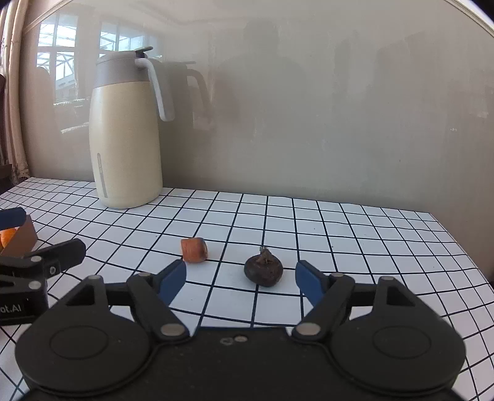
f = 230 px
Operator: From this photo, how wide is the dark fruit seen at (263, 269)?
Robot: About 3.9 cm, judging by the image.
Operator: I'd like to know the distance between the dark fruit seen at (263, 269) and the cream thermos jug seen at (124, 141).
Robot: Straight line: 28.5 cm.
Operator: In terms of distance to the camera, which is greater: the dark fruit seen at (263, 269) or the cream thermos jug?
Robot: The cream thermos jug, I'd say.
